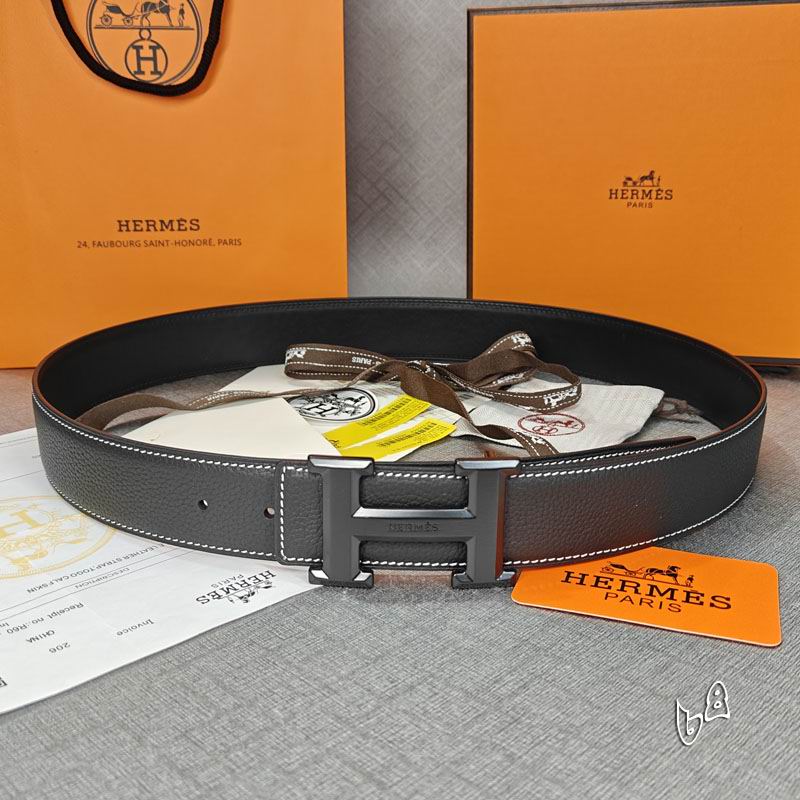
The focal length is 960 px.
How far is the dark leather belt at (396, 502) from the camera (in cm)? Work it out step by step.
Opposite edges: (36, 443), (760, 443)
Physical size ≈ 34.7 cm
Size in pixels = 760 − 36 = 724 px
Distance = focal length × physical size ÷ size in pixels = 960 × 34.7 ÷ 724 = 46.0 cm
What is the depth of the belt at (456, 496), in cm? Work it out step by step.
Opposite edges: (36, 441), (761, 441)
Physical size ≈ 34.8 cm
Size in pixels = 761 − 36 = 725 px
Distance = focal length × physical size ÷ size in pixels = 960 × 34.8 ÷ 725 = 46.1 cm
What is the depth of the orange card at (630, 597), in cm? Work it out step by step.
Opposite edges: (518, 576), (780, 616)
Physical size ≈ 9.4 cm
Size in pixels = √((780 − 518)² + (616 − 576)²) = 265 px
Distance = focal length × physical size ÷ size in pixels = 960 × 9.4 ÷ 265 = 34.1 cm
